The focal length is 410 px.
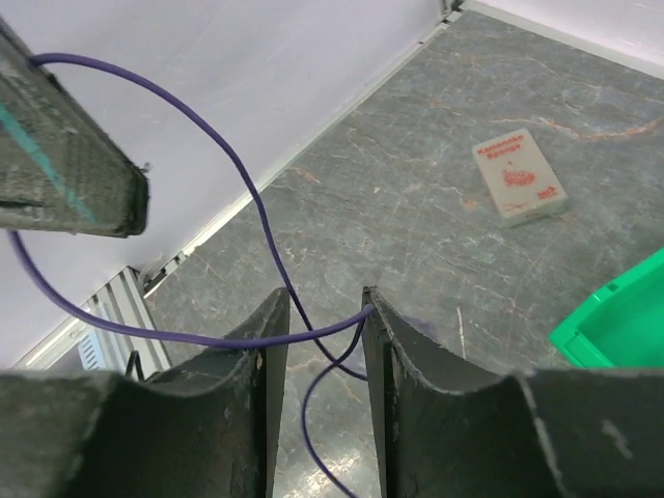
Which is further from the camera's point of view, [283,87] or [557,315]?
[283,87]

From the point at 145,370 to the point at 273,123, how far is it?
0.427m

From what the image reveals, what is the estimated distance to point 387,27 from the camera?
679 millimetres

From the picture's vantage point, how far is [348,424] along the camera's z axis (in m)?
0.439

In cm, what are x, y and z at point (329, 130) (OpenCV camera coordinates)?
(-0.1, -19.2, 65.1)

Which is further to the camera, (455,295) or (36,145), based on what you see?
(455,295)

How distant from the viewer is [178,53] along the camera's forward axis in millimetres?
522

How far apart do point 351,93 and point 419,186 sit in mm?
269

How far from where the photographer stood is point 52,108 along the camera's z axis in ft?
0.241

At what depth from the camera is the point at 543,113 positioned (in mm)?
520

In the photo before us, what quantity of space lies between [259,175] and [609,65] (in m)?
0.511

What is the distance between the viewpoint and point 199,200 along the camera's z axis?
68.3 cm

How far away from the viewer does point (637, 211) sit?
42.7cm

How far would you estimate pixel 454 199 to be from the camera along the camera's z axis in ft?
1.684

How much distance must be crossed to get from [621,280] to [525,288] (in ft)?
0.353

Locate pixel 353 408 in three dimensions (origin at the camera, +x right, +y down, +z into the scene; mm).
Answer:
(25, 175, 445)

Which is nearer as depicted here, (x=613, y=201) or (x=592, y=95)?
(x=613, y=201)

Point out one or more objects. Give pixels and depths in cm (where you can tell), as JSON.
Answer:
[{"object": "small pinkish card box", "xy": [519, 177], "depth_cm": 46.3}, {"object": "thin purple wire", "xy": [224, 145]}]
